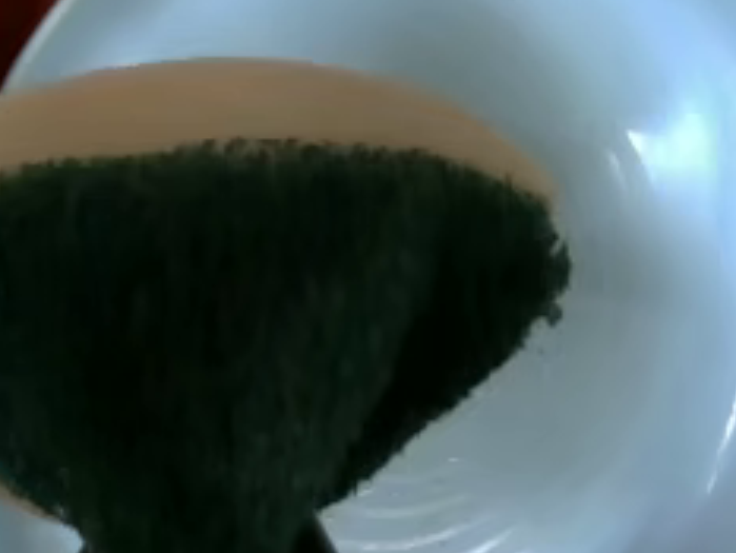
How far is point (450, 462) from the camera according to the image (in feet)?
0.708

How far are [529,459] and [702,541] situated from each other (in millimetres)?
48

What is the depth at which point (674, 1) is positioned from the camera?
0.201 meters

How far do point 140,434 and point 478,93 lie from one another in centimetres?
13.4

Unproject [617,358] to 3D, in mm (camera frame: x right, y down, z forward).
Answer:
(51, 17, 228)

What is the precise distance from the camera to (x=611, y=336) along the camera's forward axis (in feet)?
0.741

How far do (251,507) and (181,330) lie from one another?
1.3cm

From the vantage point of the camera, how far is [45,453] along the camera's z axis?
7.3cm

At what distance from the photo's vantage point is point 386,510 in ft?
0.693

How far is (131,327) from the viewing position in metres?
0.072

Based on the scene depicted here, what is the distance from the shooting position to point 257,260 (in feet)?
0.239

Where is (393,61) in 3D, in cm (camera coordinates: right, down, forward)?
(0.4, -3.8, 18.3)

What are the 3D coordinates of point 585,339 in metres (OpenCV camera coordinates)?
(0.044, 0.012, 0.223)

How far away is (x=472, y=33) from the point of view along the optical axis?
0.189 meters

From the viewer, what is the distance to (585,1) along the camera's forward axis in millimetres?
196
